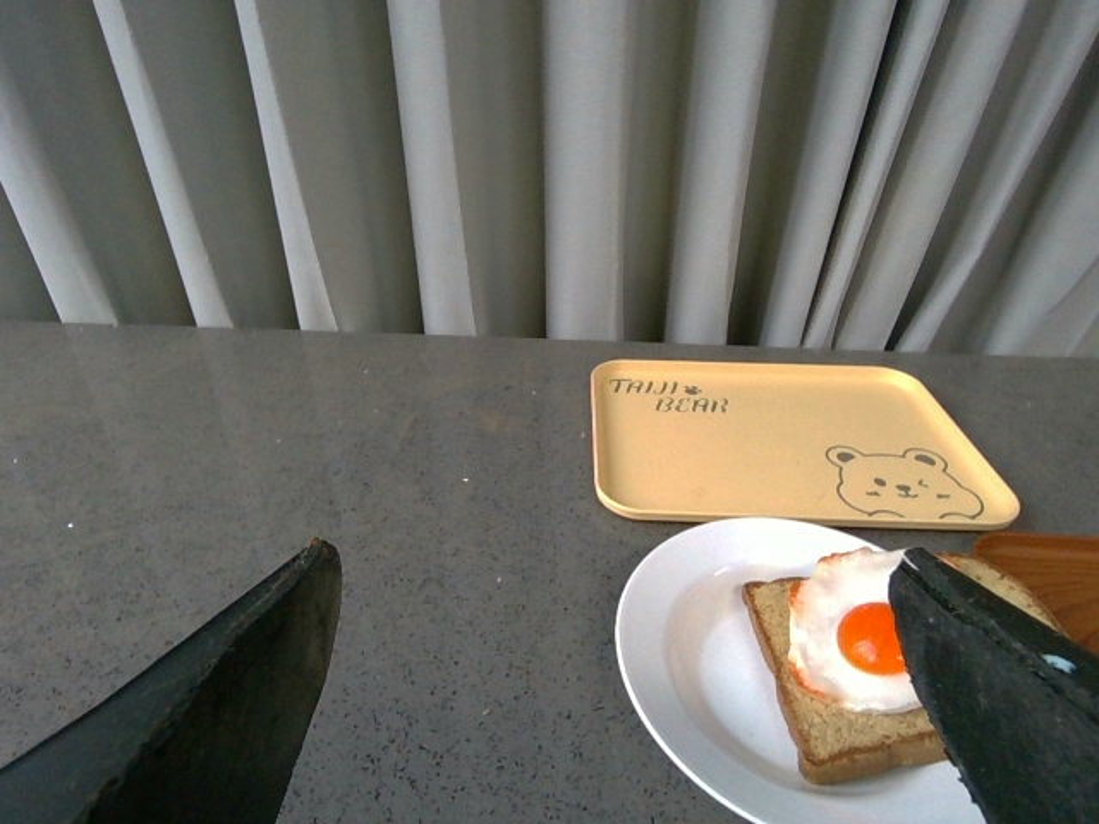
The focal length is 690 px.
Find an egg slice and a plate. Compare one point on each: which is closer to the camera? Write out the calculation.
Egg slice: pixel (845, 648), depth ≈ 32.5 cm
Plate: pixel (699, 685), depth ≈ 36.7 cm
Depths: 32.5 < 36.7
Answer: egg slice
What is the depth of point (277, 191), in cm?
63.5
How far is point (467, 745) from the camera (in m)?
0.34
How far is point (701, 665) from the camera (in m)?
0.38
